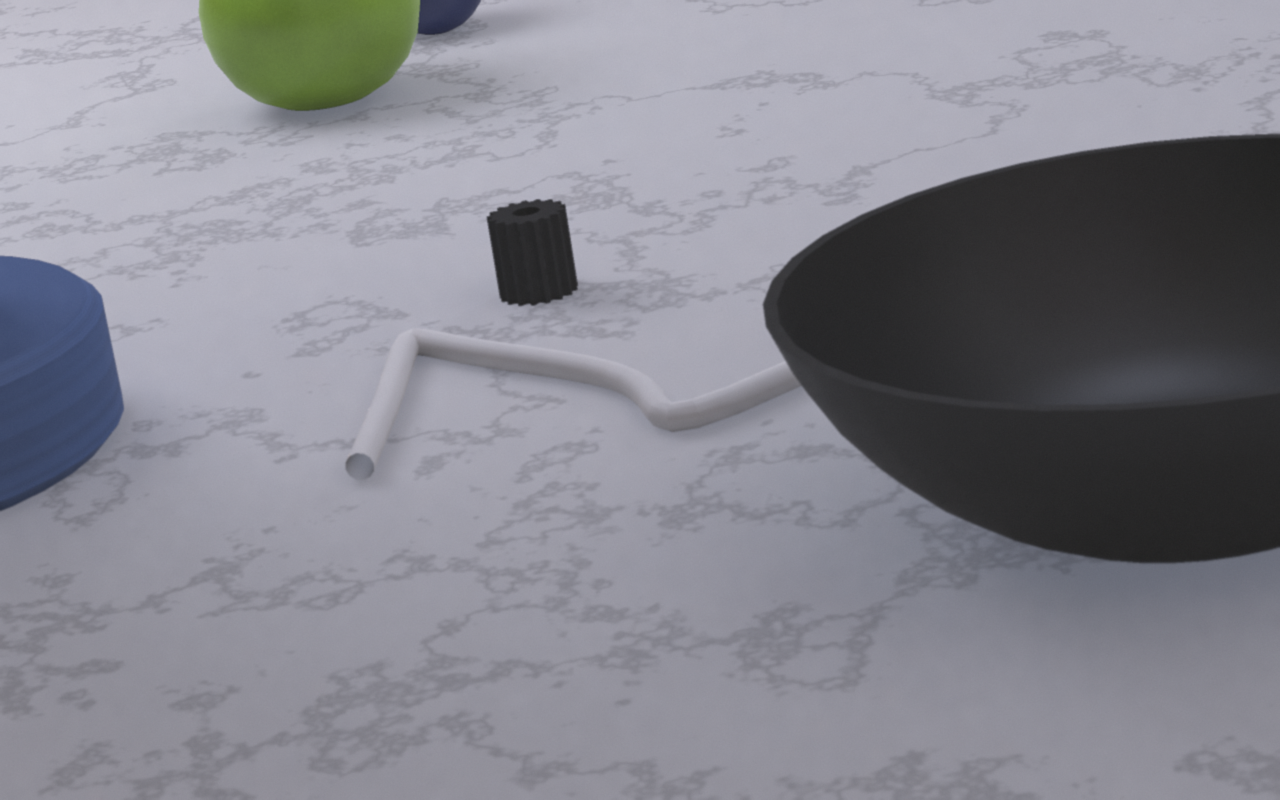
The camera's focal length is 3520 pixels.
Q: Estimate how far from the lens the gear at (532, 252) is. Report lengths in centimetres.
A: About 92.9 cm.
Q: How far is the gear at (532, 252) from point (767, 383) in centimetres?
A: About 11.6 cm.
Q: Measure how far point (997, 496) and point (103, 279) are from each other. Report lengths in centimetres.
A: About 39.8 cm.
Q: Tell me the distance between the camera and point (935, 457). Report lengths in centimetres.
A: About 68.7 cm.
Q: In terms of distance to the camera, which is greater: point (103, 279) or point (1154, 552)?
A: Point (103, 279).
Q: Of point (997, 496) and point (1130, 356), which lies nearer to the camera?
A: Point (997, 496).
Q: How far would I have to move to get from point (1154, 552) to point (1130, 356) in a straight line in centimetres?
A: About 10.8 cm.
